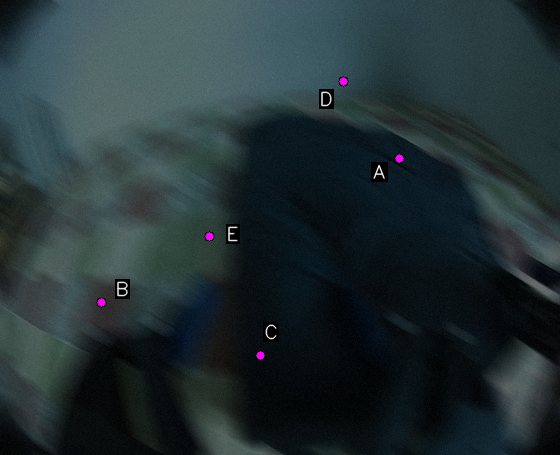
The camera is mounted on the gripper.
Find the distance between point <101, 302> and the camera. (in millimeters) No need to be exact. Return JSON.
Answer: {"answer_mm": 189}
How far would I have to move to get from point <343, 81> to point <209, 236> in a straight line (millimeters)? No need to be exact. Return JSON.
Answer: {"answer_mm": 644}
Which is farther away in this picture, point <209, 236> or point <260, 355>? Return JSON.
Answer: {"answer": "point <209, 236>"}
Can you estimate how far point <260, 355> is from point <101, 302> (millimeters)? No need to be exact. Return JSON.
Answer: {"answer_mm": 236}
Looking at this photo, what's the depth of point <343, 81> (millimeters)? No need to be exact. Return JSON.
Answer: {"answer_mm": 563}
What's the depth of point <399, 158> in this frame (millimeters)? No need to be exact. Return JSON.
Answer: {"answer_mm": 186}
